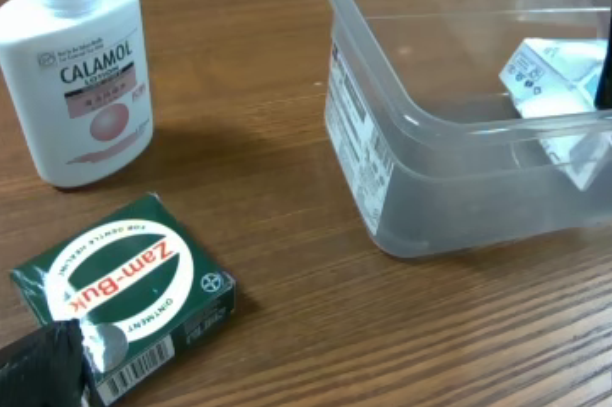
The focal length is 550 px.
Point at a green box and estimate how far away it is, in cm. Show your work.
Pixel: (127, 278)
Endpoints: (92, 226), (167, 359)
Size in pixels = sqrt((167 - 92)^2 + (359 - 226)^2) = 153 px
Real size: about 6.3 cm
Distance = focal length * real size / size in pixels = 550 * 6.3 / 153 = 22.6 cm
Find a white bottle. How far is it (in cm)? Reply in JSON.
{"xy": [68, 41], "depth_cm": 21.7}
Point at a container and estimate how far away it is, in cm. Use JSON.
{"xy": [460, 185], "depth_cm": 23.1}
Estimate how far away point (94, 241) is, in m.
0.22
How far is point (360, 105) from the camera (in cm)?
24.8
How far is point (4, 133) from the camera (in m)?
0.29
